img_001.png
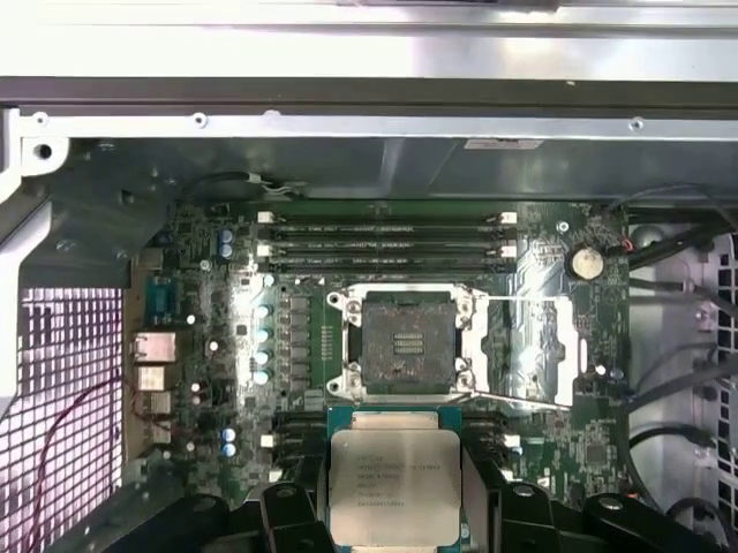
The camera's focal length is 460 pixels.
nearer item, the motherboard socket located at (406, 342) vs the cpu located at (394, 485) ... the cpu
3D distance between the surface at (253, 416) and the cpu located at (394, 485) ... 16 centimeters
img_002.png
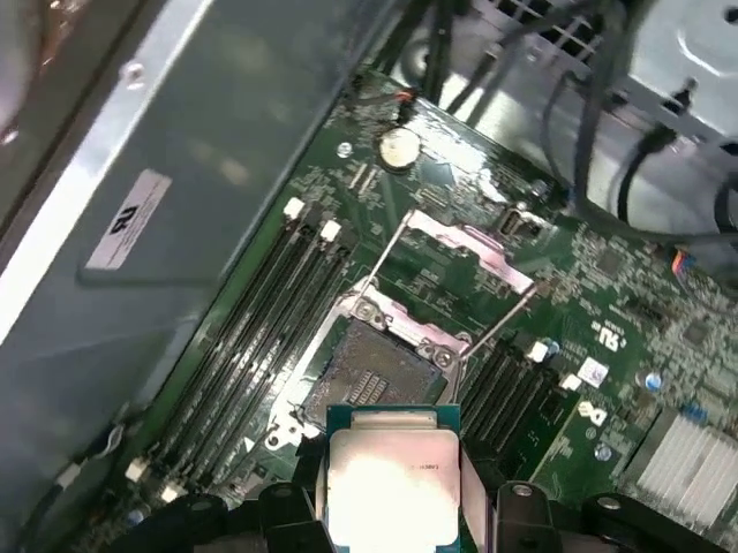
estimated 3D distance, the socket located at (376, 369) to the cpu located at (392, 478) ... 9 centimeters
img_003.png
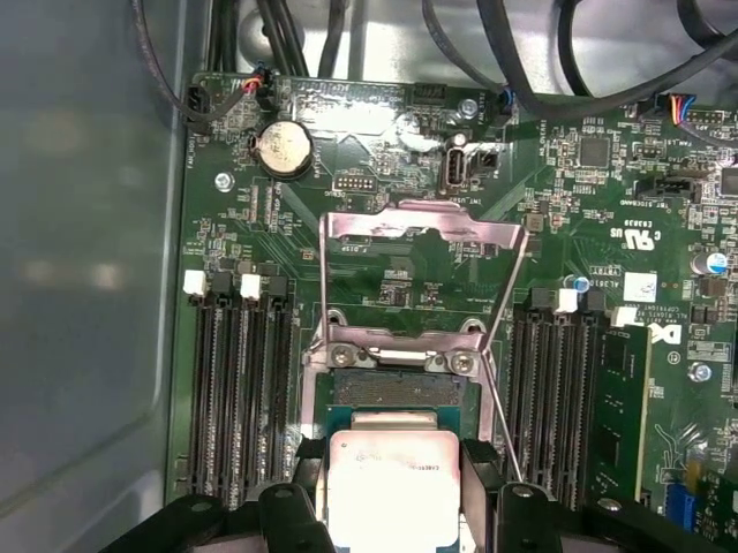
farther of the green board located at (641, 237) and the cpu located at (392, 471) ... the green board
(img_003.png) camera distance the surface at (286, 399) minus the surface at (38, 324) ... 7 centimeters
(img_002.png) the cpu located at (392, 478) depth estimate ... 15 centimeters
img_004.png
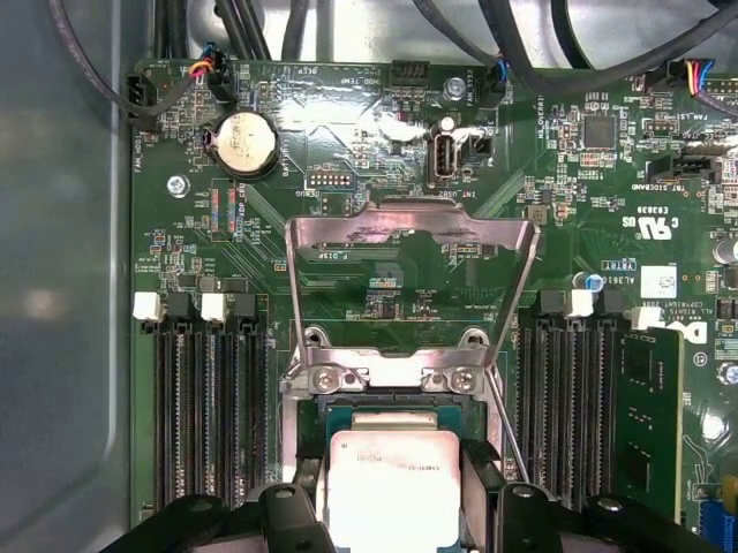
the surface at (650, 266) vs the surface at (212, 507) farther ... the surface at (650, 266)
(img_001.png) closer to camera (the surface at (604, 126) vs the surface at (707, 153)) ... the surface at (604, 126)
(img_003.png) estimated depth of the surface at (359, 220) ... 13 centimeters
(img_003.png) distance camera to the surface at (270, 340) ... 18 centimeters
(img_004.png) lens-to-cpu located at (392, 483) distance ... 15 centimeters
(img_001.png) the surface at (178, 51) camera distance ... 31 centimeters
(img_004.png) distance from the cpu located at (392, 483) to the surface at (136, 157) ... 14 centimeters
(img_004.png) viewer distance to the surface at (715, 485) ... 16 centimeters
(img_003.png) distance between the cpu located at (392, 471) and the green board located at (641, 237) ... 13 centimeters
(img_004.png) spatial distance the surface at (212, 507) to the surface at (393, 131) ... 13 centimeters
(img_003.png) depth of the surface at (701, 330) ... 18 centimeters
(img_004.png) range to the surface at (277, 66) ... 16 centimeters
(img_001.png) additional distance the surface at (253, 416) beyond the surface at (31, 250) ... 14 centimeters
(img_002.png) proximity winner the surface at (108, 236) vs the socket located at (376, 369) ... the surface at (108, 236)
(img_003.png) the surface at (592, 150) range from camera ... 18 centimeters
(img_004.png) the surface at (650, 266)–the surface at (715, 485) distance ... 8 centimeters
